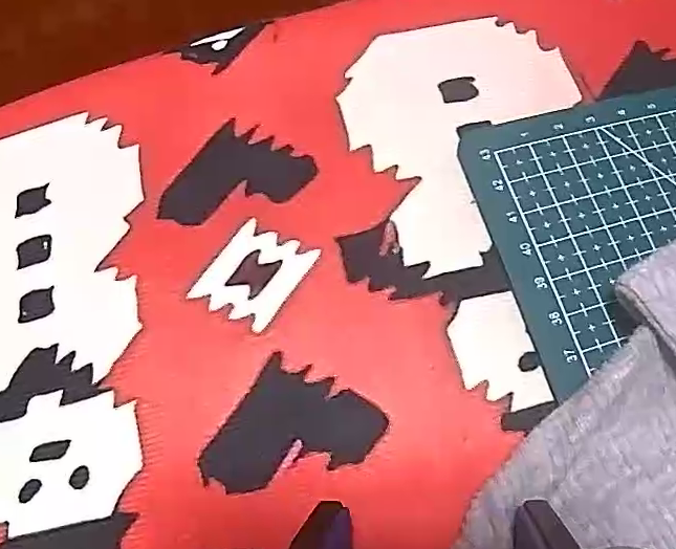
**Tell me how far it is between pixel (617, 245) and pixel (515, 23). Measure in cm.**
8.4 centimeters

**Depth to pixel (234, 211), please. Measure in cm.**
21.0 centimeters

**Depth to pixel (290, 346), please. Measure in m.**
0.192 meters

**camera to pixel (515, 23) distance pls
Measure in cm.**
23.3 centimeters

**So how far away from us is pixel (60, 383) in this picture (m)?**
0.194 meters

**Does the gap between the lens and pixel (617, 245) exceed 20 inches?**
Nope

